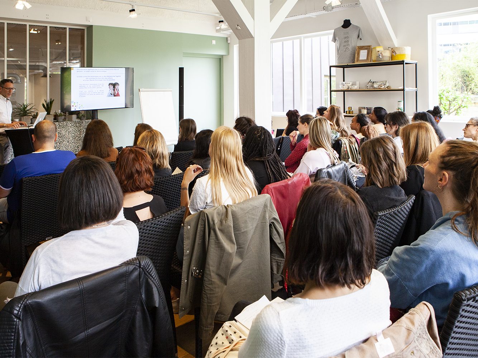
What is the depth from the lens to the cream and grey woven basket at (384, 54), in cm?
735.5
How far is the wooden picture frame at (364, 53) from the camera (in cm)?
767.2
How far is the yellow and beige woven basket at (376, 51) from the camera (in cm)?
746.9
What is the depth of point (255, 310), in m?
1.460
